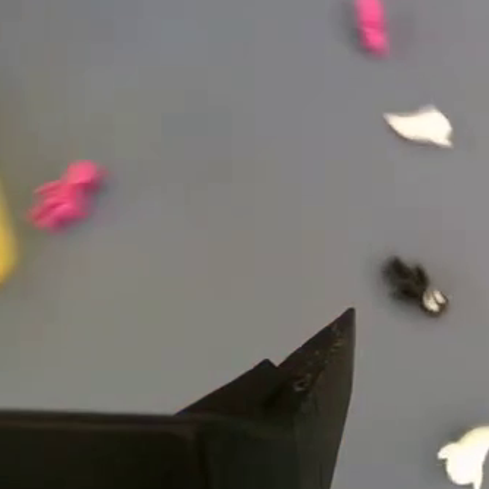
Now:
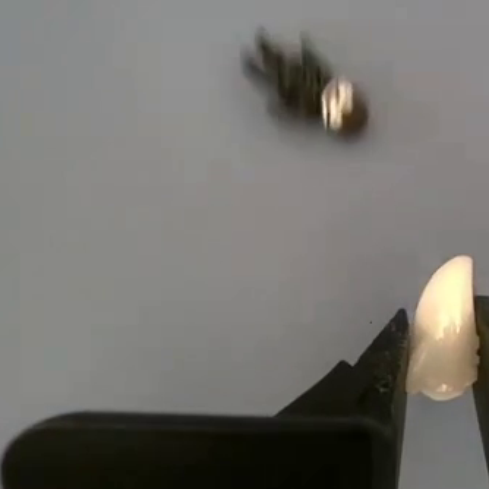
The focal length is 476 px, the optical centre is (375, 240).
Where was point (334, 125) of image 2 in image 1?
[430, 309]
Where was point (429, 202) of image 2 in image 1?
[473, 361]
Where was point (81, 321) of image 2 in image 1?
hidden
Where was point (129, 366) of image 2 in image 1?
hidden
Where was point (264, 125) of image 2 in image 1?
[387, 304]
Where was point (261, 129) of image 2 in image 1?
[385, 306]
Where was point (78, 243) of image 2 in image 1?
[272, 358]
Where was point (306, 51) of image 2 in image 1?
[417, 269]
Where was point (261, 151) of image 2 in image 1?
[384, 319]
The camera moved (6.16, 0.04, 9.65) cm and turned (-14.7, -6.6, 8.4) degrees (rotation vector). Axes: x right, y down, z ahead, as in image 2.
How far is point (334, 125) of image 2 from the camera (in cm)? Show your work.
In image 1: (430, 309)
Lens distortion: small
With the camera's turn undone = (430, 309) rotated by (14.7, 6.6, -8.4) degrees = (487, 174)
Parallax in x = 487 - 334 = 153 px
Pixels from centre = 487 - 375 = 112 px
Depth = (focal length × move right - pixels from centre × move ahead) / parallax = (476 × 6.16 - 112 × 9.65) / 153 = (2932.16 - 1080.8) / 153 = 1851.36 / 153 = 12.1 cm
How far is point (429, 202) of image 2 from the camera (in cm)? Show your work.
In image 1: (473, 361)
Lens distortion: small
With the camera's turn undone = (473, 361) rotated by (14.7, 6.6, -8.4) degrees = (536, 219)
Parallax in x = 536 - 429 = 107 px
Pixels from centre = 536 - 375 = 161 px
Depth = (focal length × move right - pixels from centre × move ahead) / parallax = (476 × 6.16 - 161 × 9.65) / 107 = (2932.16 - 1553.65) / 107 = 1378.51 / 107 = 12.9 cm
